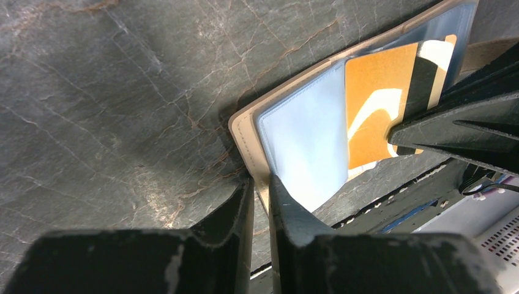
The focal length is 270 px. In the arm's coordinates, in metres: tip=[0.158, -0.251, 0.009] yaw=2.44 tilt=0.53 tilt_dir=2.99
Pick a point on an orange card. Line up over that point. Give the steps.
Orange card: pixel (375, 101)
Going straight down, the gripper lands at: (257, 176)
Error right in the image ≈ 0.072 m
Error up in the image ≈ 0.036 m
Image right, in the arm's axes = (cos(yaw), sin(yaw)) = (cos(2.44), sin(2.44)) = (-0.764, 0.645)
Image up, in the arm's axes = (-sin(yaw), cos(yaw)) = (-0.645, -0.764)
Move = error right * image right + error up * image up = 0.072 * (-0.764, 0.645) + 0.036 * (-0.645, -0.764) = (-0.078, 0.019) m
New position = tip + move = (0.158, -0.251) + (-0.078, 0.019) = (0.080, -0.232) m
Length of the move = sqrt((-0.078)^2 + 0.019^2) = 0.080 m
Lined up to begin with (within 0.02 m)? 0.080 >= 0.02, so no
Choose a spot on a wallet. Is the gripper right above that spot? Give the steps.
Wallet: pixel (306, 144)
Going straight down, the gripper lands at: (257, 176)
Error right in the image ≈ 0.028 m
Error up in the image ≈ 0.018 m
Image right, in the arm's axes = (cos(yaw), sin(yaw)) = (cos(2.44), sin(2.44)) = (-0.764, 0.645)
Image up, in the arm's axes = (-sin(yaw), cos(yaw)) = (-0.645, -0.764)
Move = error right * image right + error up * image up = 0.028 * (-0.764, 0.645) + 0.018 * (-0.645, -0.764) = (-0.033, 0.004) m
New position = tip + move = (0.158, -0.251) + (-0.033, 0.004) = (0.125, -0.247) m
Length of the move = sqrt((-0.033)^2 + 0.004^2) = 0.033 m
Lined up (within 0.02 m)? 0.033 >= 0.02, so no
